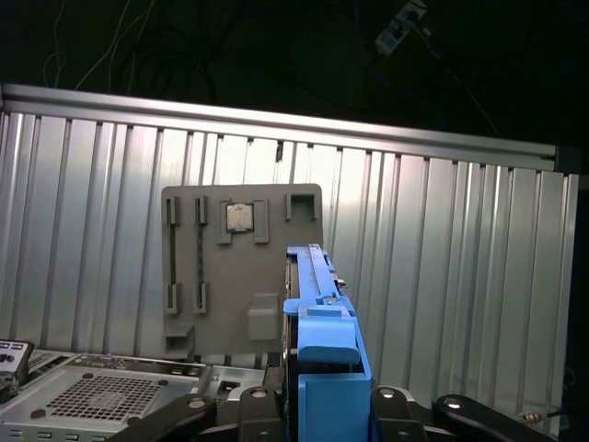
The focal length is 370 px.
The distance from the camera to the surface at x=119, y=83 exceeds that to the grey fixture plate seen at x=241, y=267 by 84 cm.
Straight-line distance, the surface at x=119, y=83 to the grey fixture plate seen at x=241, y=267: 116 cm.
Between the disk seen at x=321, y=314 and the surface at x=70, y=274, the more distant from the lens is the surface at x=70, y=274.
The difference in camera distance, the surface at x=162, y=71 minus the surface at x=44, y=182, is 85 cm.
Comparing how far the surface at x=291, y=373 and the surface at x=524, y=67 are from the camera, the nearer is the surface at x=291, y=373.
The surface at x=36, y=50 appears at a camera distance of 130 cm.
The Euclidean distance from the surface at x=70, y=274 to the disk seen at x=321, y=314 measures 47 cm.
